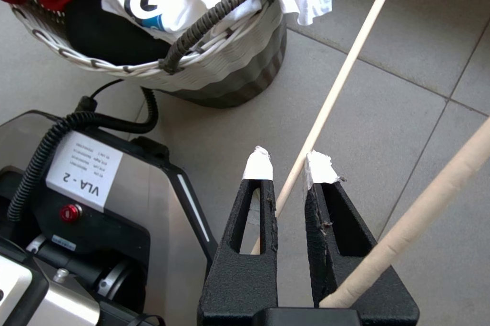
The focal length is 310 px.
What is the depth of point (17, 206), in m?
0.469
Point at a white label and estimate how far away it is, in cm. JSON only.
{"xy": [84, 171], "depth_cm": 46.0}
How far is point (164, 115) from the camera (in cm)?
70.2
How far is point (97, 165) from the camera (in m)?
0.456
